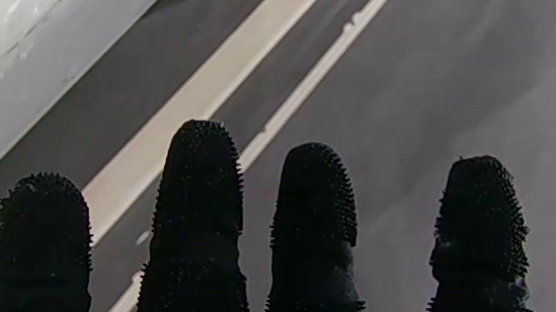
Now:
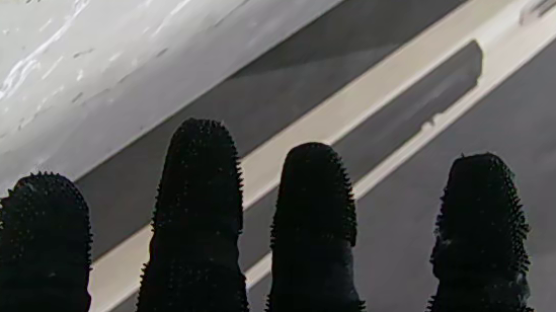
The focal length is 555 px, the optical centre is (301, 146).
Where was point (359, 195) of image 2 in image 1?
[296, 104]
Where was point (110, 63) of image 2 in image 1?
[12, 14]
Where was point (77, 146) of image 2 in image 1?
[3, 109]
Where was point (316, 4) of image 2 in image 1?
out of view
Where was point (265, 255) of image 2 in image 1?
hidden
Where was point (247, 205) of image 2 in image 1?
hidden
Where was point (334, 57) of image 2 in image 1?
out of view
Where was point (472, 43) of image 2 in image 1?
out of view
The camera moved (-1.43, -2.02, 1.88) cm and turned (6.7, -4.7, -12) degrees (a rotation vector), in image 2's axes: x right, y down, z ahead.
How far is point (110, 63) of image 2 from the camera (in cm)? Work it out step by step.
In image 1: (12, 14)
Lens distortion: small
Without the rotation = (12, 14) rotated by (-6.7, 4.7, 12) degrees = (98, 35)
Parallax in y = 35 - 63 = -28 px
Pixels from centre = 35 - 146 = -111 px
Depth = (focal length * move down - pixels from centre * move ahead) / parallax = (555 * (-2.02) - (-111) * 1.88) / (-28) = (-1121.1 - (-208.68)) / (-28) = -912.42 / (-28) = 32.6 cm
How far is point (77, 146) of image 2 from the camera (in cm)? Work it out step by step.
In image 1: (3, 109)
Lens distortion: small
Without the rotation = (3, 109) rotated by (-6.7, 4.7, 12) degrees = (68, 120)
Parallax in y = 120 - 146 = -26 px
Pixels from centre = 120 - 146 = -26 px
Depth = (focal length * move down - pixels from centre * move ahead) / parallax = (555 * (-2.02) - (-26) * 1.88) / (-26) = (-1121.1 - (-48.88)) / (-26) = -1072.22 / (-26) = 41.2 cm
